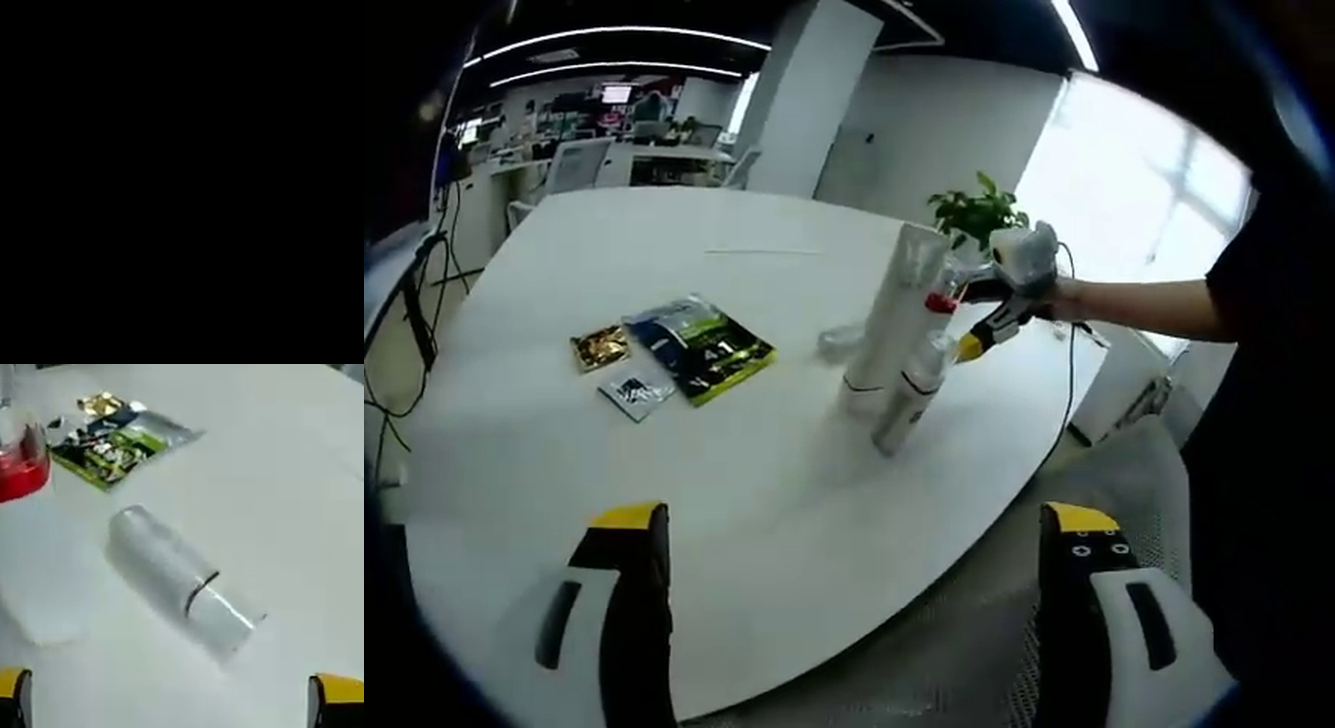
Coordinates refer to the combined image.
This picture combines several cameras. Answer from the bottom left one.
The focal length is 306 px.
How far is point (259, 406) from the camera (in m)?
0.44
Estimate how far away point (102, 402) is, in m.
0.41
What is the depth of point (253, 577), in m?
0.22
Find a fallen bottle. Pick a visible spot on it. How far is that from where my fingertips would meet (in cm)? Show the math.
Where the fingertips would meet: pixel (183, 660), depth ~ 12.8 cm
Fallen bottle: pixel (182, 580), depth ~ 18.5 cm
Forward = object depth - fingertip depth = 18.5 - 12.8 = 5.7 cm
Right of the fingertips ~ 0.4 cm
Down from the fingertips ~ -2.9 cm
Distance = sqrt(forward**2 + right**2 + down**2) = sqrt(5.7**2 + 0.4**2 + (-2.9)**2) = 6.4 cm
